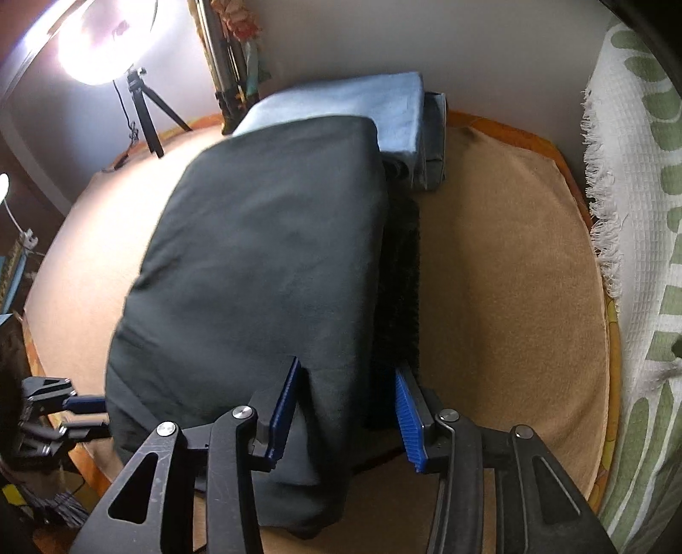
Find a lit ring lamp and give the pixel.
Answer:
(106, 38)

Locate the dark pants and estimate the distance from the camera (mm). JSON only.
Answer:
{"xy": [264, 264], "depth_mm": 146}

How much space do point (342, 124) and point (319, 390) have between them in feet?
0.562

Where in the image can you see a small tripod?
[144, 111]

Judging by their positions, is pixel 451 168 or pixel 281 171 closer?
pixel 281 171

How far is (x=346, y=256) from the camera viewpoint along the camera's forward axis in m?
0.122

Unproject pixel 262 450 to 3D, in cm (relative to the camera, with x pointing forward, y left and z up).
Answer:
(6.3, 2.3, -4.6)

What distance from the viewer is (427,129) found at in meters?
0.231

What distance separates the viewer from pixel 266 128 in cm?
18.4

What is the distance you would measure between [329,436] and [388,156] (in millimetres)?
187

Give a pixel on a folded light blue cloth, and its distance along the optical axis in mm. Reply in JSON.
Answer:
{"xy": [353, 106], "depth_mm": 252}

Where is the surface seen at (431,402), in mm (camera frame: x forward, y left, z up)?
(81, -31, -38)

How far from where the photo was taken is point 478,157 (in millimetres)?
239

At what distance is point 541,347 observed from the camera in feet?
0.478

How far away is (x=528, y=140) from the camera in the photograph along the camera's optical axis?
0.270 m

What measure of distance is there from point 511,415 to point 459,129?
1.055 feet

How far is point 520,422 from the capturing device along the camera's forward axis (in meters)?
0.127

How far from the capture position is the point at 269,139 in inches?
7.06

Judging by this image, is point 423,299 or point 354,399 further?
point 423,299

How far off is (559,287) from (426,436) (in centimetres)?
18.6

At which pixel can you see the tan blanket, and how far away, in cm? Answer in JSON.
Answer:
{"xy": [503, 264], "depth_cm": 17.8}
